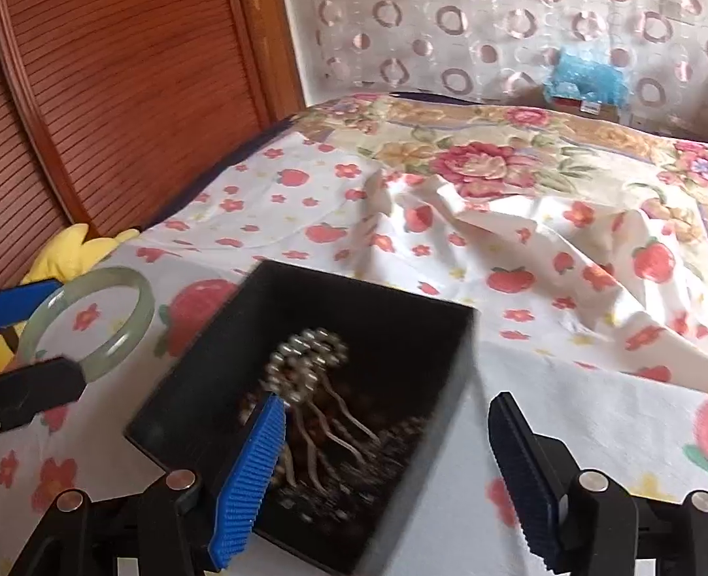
Q: What's the distance from my viewpoint to the spot at pixel (597, 78) in m? No need to be exact. Leave out the unit.
A: 1.32
Q: how far the spot at pixel (637, 108) from the spot at pixel (529, 227)
Answer in m. No need to be exact. Leave out the unit.
A: 1.37
Q: If you measured from the camera, how much farther would the spot at pixel (529, 227) be than the spot at pixel (614, 463) in m? No need to be exact. Leave out the unit.
A: 0.46
